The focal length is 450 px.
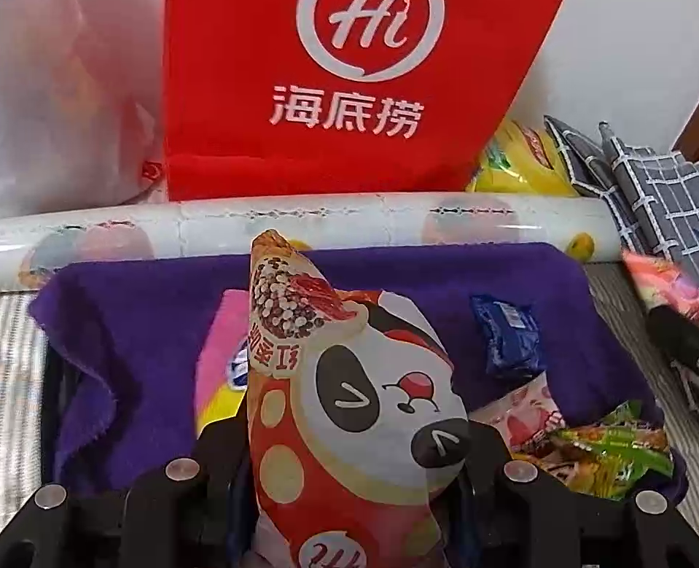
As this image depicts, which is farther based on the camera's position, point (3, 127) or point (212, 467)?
point (3, 127)

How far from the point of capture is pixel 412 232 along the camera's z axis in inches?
10.98

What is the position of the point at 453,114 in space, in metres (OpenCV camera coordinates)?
(0.069, -0.112, 0.277)

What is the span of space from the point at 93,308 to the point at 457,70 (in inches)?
10.01

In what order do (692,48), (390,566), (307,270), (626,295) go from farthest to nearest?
(692,48) → (626,295) → (307,270) → (390,566)

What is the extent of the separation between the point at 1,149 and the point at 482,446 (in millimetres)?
256

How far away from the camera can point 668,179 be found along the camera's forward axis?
419 millimetres

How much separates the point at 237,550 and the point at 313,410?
31 mm

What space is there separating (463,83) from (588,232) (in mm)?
177

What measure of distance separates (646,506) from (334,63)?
0.821ft

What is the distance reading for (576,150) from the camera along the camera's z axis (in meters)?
0.406

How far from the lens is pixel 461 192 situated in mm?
313

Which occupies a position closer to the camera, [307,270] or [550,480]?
[550,480]

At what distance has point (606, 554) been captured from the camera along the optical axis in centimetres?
6.3

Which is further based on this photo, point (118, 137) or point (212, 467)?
point (118, 137)

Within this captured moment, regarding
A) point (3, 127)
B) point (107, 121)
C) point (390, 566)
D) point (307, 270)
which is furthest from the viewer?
point (107, 121)

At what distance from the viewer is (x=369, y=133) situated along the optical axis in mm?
279

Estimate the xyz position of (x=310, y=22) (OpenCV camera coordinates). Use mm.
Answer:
(-21, -141, 213)

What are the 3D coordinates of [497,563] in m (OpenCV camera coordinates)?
(0.026, 0.050, 0.065)

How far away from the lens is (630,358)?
0.259m

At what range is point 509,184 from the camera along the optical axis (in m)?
0.354

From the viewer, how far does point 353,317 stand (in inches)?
3.51
